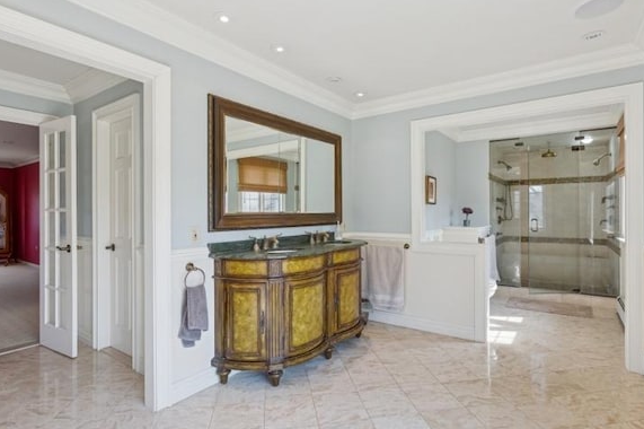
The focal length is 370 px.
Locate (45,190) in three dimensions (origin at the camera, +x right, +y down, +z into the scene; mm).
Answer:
(-2636, -230, 3566)

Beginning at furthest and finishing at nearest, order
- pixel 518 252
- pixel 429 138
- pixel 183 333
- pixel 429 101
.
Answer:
1. pixel 518 252
2. pixel 429 138
3. pixel 429 101
4. pixel 183 333

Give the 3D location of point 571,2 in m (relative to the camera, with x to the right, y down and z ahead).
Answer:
(1.50, -1.27, 2.16)

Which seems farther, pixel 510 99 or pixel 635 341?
pixel 510 99

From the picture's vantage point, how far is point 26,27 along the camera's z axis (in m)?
1.81

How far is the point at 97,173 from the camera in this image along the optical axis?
134 inches

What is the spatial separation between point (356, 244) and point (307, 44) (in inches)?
69.4

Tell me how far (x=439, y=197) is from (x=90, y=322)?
14.8 ft

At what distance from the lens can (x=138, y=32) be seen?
2.28 metres

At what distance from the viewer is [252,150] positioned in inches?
123

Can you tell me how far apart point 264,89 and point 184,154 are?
1021 mm

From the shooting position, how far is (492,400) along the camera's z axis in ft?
7.85

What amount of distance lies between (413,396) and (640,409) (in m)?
1.39

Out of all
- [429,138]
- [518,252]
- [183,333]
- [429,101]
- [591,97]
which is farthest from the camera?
[518,252]

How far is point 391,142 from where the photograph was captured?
4.07 meters

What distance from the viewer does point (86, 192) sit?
11.7 feet

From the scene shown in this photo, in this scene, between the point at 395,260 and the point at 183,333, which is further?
the point at 395,260

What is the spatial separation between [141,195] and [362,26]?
2088mm

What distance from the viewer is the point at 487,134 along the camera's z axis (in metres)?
5.56

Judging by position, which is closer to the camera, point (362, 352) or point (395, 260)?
point (362, 352)

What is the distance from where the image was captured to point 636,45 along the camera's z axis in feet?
8.73

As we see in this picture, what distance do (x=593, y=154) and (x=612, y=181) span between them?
0.80 meters

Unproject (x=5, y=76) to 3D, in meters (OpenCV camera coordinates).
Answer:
(-2.70, -1.18, 3.20)
